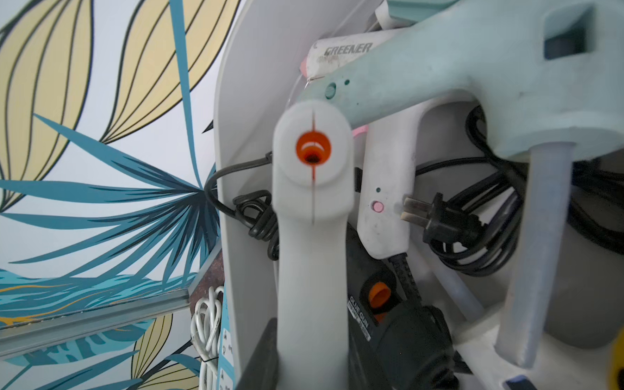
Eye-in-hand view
(1) Compute the norm of the vector from the spot at <208, 364> to the spot at <449, 45>. Answer in mm.
Solution: Around 433 millimetres.
(2) Please report how much more distance separates the camera from the spot at <206, 79> than from the spot at <438, 271>. Answer in mm.
Solution: 83 millimetres behind.
(3) What is the depth value of the spot at <110, 258>? Answer in mm.
Solution: I'd say 348 millimetres.
(4) Is it the case that the spot at <36, 186> lies farther from the camera than the spot at <449, 45>? Write 1 for yes and 0 for no.
Solution: 1
